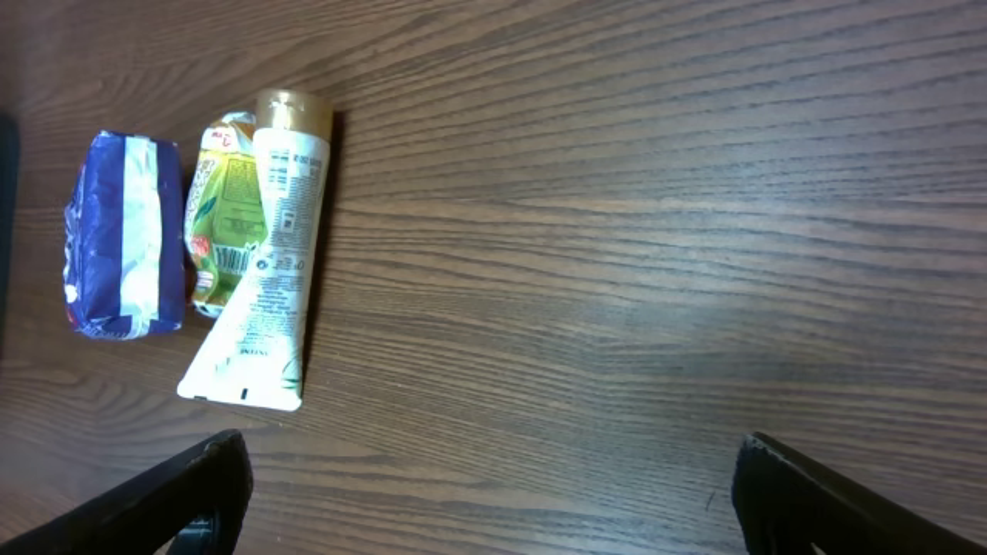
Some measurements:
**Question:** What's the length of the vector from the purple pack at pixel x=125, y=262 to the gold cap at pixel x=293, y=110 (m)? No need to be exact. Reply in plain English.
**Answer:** Close to 0.15 metres.

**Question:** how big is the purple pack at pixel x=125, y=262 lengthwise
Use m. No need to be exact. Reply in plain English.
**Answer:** Estimated 0.13 metres.

